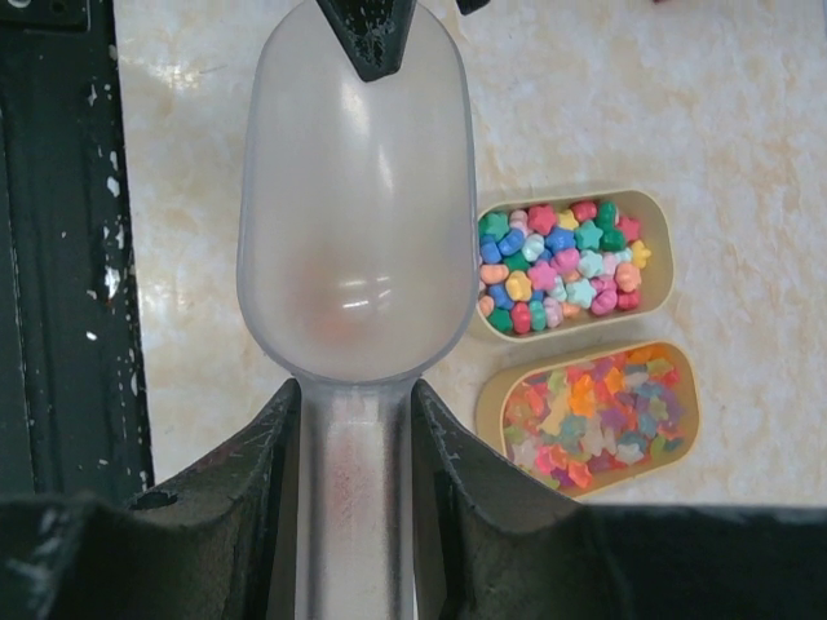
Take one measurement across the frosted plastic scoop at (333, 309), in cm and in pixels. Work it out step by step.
Actual size: about 5.2 cm
Opposite edges: (242, 309), (472, 309)
Size in the image = 472 - 242 = 230 px
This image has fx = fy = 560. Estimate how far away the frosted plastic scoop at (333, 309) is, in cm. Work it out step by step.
Distance = focal length * actual size / size in the image = 560 * 5.2 / 230 = 12.7 cm
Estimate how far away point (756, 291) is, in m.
0.544
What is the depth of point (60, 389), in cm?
33.7
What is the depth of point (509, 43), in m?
0.459
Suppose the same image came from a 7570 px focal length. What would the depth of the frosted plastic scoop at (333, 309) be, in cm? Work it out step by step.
Distance = focal length * actual size / size in the image = 7570 * 5.2 / 230 = 171.1 cm
